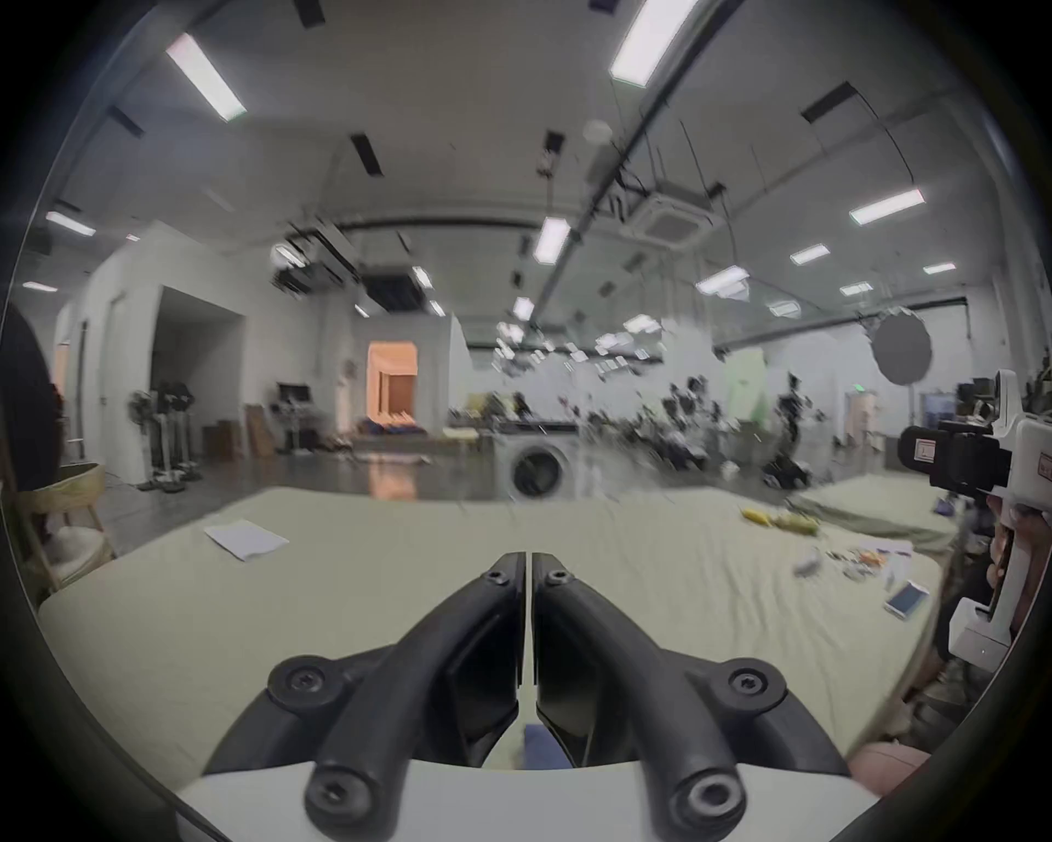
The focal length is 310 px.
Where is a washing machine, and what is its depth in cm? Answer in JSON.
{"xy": [535, 443], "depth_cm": 213.8}
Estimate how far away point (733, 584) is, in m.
0.505
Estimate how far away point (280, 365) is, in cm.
461.9
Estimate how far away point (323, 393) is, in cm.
562.8
